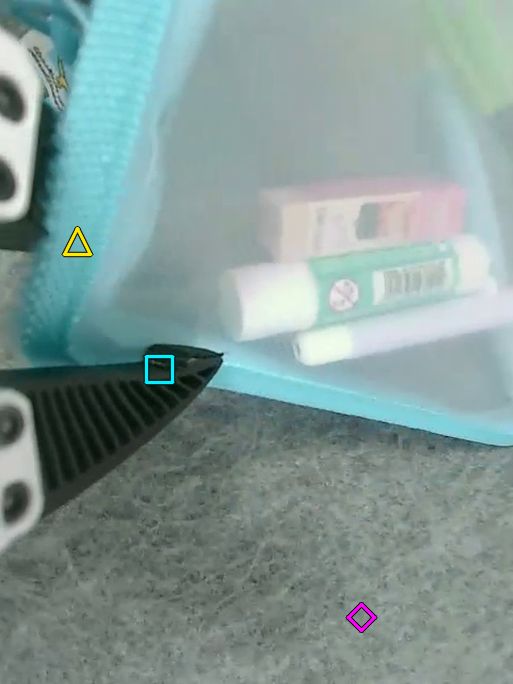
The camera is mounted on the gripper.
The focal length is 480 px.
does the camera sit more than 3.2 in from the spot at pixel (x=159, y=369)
yes
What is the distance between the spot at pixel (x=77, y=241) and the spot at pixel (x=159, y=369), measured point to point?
1.3 in
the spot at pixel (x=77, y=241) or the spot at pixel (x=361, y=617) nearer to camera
the spot at pixel (x=77, y=241)
